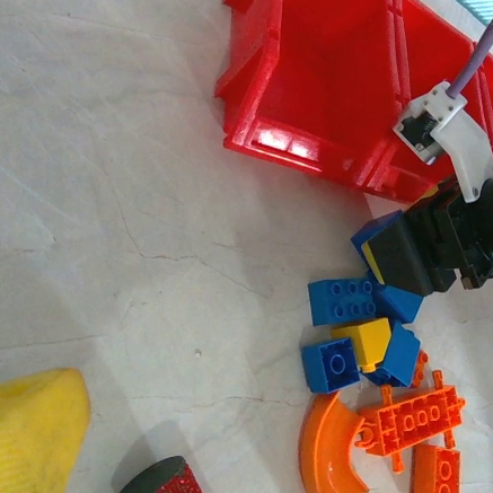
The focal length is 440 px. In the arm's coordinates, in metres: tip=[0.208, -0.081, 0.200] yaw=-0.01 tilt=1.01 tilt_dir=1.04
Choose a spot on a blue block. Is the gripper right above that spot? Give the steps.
Blue block: pixel (329, 362)
Spot straight below the gripper: (87, 394)
Gap right in the image ~ 0.147 m
Gap up in the image ~ 0.019 m
Image right, in the arm's axes = (cos(yaw), sin(yaw)) = (cos(-0.01), sin(-0.01)) = (1.000, -0.010)
Image up, in the arm's axes = (-sin(yaw), cos(yaw)) = (0.010, 1.000)
Move = gap right * image right + gap up * image up = 0.147 * (1.000, -0.010) + 0.019 * (0.010, 1.000) = (0.147, 0.018) m
New position = tip + move = (0.208, -0.081) + (0.147, 0.018) = (0.355, -0.063) m
Length of the move = sqrt(0.147**2 + 0.018**2) = 0.148 m
Lined up (within 0.02 m)? 0.148 >= 0.02, so no
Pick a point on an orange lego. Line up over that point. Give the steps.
Orange lego: pixel (329, 431)
Spot straight below the gripper: (87, 394)
Gap right in the image ~ 0.154 m
Gap up in the image ~ -0.024 m
Image right, in the arm's axes = (cos(yaw), sin(yaw)) = (cos(-0.01), sin(-0.01)) = (1.000, -0.010)
Image up, in the arm's axes = (-sin(yaw), cos(yaw)) = (0.010, 1.000)
Move = gap right * image right + gap up * image up = 0.154 * (1.000, -0.010) + (-0.024) * (0.010, 1.000) = (0.154, -0.026) m
New position = tip + move = (0.208, -0.081) + (0.154, -0.026) = (0.362, -0.107) m
Length of the move = sqrt(0.154**2 + (-0.026)**2) = 0.156 m
Lined up before the move (within 0.02 m)? 0.156 >= 0.02, so no
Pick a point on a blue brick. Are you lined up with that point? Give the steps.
Blue brick: pixel (395, 371)
Spot straight below the gripper: (87, 394)
Gap right in the image ~ 0.204 m
Gap up in the image ~ 0.015 m
Image right, in the arm's axes = (cos(yaw), sin(yaw)) = (cos(-0.01), sin(-0.01)) = (1.000, -0.010)
Image up, in the arm's axes = (-sin(yaw), cos(yaw)) = (0.010, 1.000)
Move = gap right * image right + gap up * image up = 0.204 * (1.000, -0.010) + 0.015 * (0.010, 1.000) = (0.204, 0.013) m
New position = tip + move = (0.208, -0.081) + (0.204, 0.013) = (0.412, -0.068) m
Length of the move = sqrt(0.204**2 + 0.013**2) = 0.204 m
Lined up (within 0.02 m)? 0.204 >= 0.02, so no
